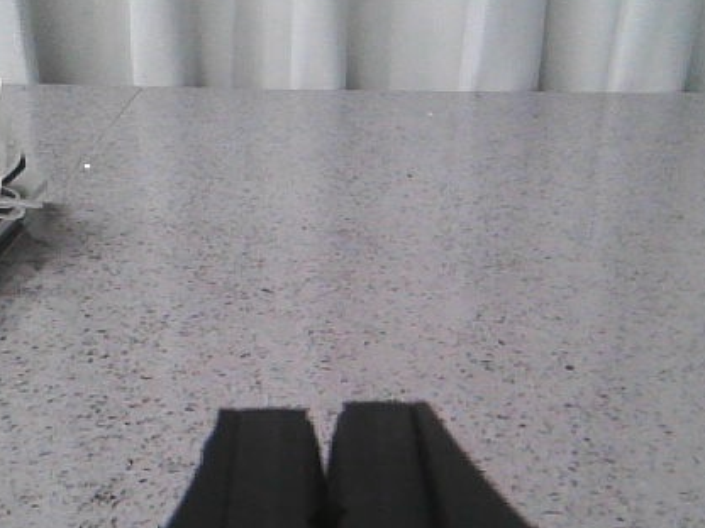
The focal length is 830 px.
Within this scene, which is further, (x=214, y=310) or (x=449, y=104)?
(x=449, y=104)

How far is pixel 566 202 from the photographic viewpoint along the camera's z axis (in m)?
0.465

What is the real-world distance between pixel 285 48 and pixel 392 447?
2.058 ft

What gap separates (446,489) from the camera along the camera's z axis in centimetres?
8.7

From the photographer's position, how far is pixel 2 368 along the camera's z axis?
0.297 m

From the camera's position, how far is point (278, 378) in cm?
29.8

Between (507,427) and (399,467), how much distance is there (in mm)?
192

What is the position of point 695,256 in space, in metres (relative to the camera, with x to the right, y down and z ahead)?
(0.162, -0.004, 0.408)

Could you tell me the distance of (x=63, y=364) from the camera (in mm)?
301

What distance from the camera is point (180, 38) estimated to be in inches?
26.51

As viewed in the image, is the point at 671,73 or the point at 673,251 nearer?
the point at 673,251

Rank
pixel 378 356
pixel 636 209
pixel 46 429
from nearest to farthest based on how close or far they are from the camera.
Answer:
pixel 46 429, pixel 378 356, pixel 636 209

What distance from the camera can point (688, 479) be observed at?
26.0 centimetres

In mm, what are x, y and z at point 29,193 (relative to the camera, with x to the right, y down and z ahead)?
(-157, -34, 399)

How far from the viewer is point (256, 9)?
26.94 inches

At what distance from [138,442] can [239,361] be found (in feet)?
0.182

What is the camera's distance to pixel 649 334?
0.339 meters

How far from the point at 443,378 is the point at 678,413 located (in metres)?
0.078

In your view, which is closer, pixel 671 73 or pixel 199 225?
pixel 199 225

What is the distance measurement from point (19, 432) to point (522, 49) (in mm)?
543

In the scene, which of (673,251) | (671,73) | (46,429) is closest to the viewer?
(46,429)

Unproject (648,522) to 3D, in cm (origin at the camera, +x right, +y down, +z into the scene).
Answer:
(8.2, 7.2, 24.2)

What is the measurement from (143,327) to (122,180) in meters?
0.174
